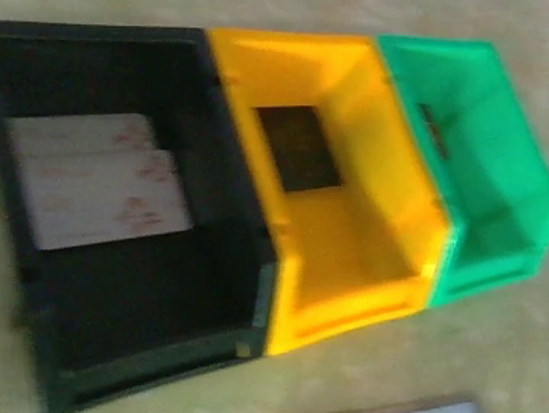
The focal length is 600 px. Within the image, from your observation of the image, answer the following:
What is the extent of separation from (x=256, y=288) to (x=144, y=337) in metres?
0.07

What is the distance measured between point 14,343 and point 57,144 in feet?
0.38

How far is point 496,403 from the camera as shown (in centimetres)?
42.4

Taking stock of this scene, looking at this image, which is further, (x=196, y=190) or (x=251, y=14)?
(x=251, y=14)

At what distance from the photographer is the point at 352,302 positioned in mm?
353

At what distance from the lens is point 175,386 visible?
1.094 ft

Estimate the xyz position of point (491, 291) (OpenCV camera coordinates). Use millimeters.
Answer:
(174, 68, 467)

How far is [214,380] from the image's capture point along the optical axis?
344 mm

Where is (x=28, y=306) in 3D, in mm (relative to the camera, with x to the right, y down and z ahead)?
(-98, 40, 245)

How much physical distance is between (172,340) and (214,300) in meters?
0.06

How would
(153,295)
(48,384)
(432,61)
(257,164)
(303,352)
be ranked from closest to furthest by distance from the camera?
(48,384), (257,164), (153,295), (303,352), (432,61)

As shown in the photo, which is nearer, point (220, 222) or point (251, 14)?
point (220, 222)

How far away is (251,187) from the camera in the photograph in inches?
12.38

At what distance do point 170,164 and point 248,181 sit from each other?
0.277 ft

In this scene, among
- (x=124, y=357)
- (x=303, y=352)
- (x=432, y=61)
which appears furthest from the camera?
(x=432, y=61)

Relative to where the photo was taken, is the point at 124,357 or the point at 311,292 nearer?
the point at 124,357

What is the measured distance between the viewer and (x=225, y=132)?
1.055 feet

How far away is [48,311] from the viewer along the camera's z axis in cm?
25.0

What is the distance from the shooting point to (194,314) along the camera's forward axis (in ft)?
1.15

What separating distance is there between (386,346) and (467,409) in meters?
0.07

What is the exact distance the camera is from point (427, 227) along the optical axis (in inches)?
14.58

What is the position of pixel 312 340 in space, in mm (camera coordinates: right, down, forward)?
(23, 78, 346)

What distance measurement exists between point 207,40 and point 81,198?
113 millimetres
